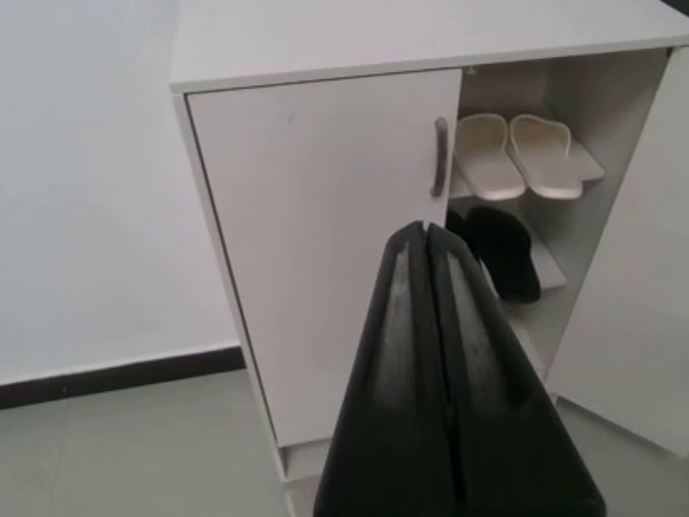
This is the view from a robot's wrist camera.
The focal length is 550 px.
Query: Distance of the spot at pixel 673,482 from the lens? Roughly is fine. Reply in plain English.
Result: 35 in from the camera.
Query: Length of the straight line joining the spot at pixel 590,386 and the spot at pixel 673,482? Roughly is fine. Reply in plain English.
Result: roughly 11 in
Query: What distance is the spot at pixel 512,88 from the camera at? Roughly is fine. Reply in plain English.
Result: Roughly 29 in from the viewpoint.
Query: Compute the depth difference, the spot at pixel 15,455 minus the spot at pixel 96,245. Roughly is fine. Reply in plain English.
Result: The spot at pixel 15,455 is 6 in farther back.
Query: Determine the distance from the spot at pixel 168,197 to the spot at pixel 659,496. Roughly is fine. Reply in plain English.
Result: approx 36 in
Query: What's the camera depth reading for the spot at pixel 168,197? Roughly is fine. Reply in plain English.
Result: Depth: 30 in.
